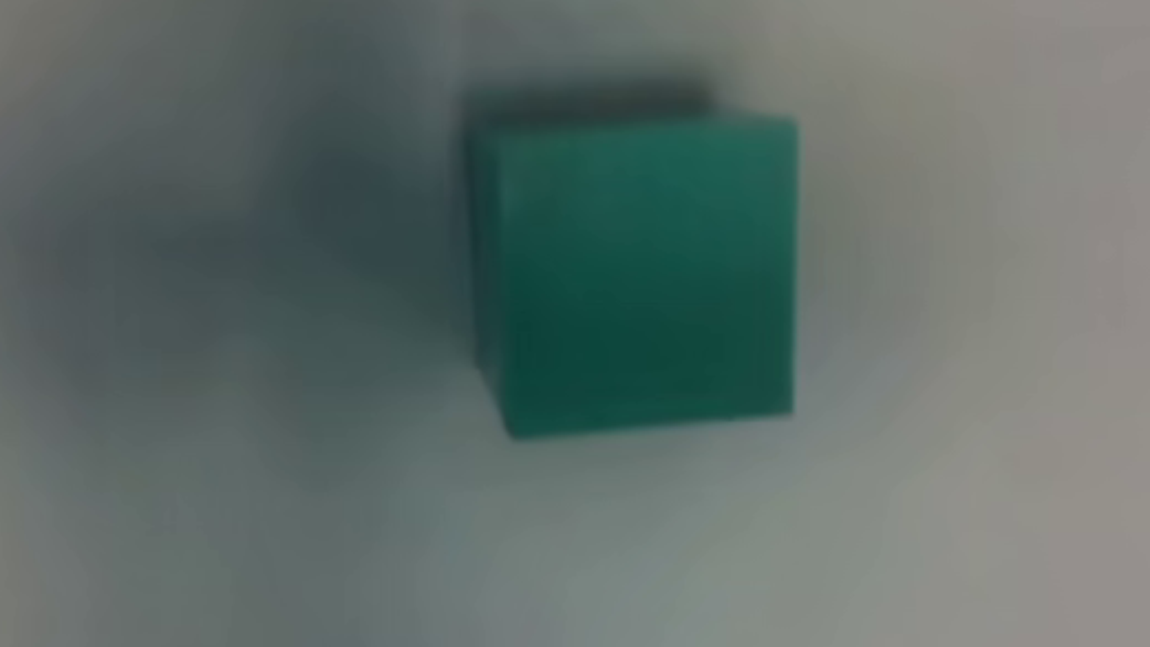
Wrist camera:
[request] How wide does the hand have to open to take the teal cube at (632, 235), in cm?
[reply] roughly 4.0 cm
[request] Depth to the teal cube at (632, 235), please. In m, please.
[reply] roughly 0.165 m
